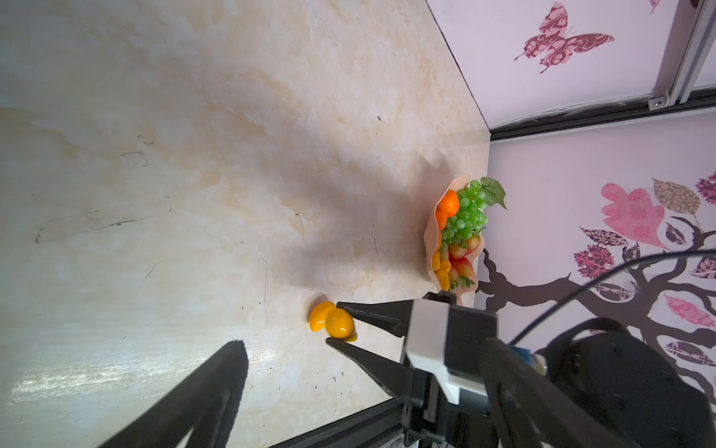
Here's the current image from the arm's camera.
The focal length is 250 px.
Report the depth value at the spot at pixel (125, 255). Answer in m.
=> 0.176 m.
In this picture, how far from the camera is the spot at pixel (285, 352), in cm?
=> 27.3 cm.
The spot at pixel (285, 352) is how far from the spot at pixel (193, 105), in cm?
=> 24.1 cm.
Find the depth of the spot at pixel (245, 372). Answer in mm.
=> 100 mm.
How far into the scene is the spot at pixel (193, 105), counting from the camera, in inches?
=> 8.0 in.
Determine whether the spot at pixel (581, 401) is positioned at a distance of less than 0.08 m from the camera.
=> No.
